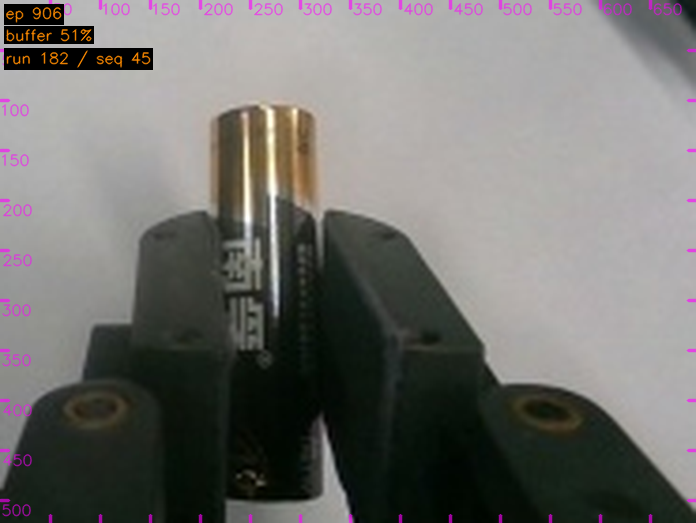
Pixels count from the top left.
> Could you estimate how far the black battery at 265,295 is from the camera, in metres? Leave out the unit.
0.098
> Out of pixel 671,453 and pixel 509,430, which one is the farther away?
pixel 671,453
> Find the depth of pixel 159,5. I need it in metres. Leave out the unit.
0.160
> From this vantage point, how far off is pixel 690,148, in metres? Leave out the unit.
0.166
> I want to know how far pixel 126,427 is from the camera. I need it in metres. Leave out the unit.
0.068
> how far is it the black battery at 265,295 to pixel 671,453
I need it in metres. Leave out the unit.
0.086
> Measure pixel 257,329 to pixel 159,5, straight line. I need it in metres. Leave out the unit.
0.091
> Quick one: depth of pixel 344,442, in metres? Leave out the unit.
0.090
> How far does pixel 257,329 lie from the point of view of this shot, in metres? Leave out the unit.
0.097
